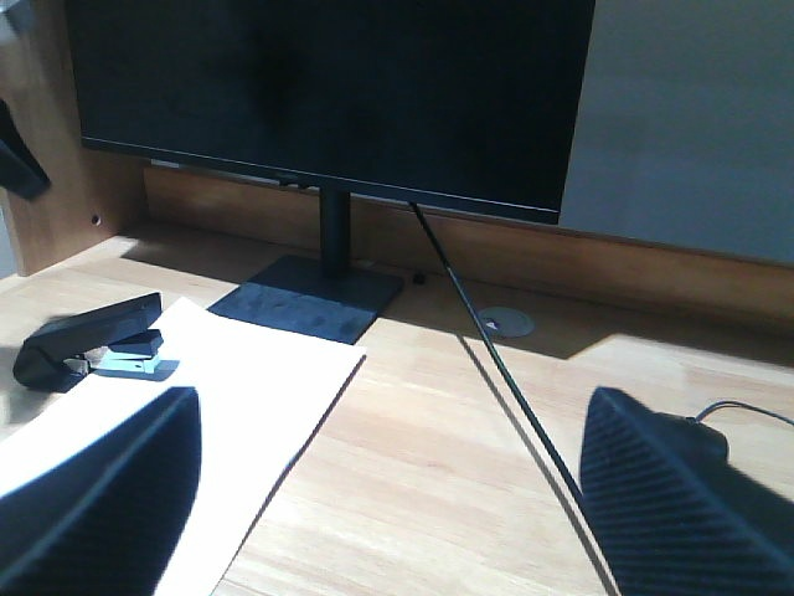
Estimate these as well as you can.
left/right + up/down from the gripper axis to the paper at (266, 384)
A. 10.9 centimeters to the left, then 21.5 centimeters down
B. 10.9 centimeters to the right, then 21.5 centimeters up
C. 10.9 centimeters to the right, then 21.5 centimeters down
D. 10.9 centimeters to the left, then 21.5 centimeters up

A.

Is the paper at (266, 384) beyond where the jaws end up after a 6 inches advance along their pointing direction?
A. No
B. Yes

B.

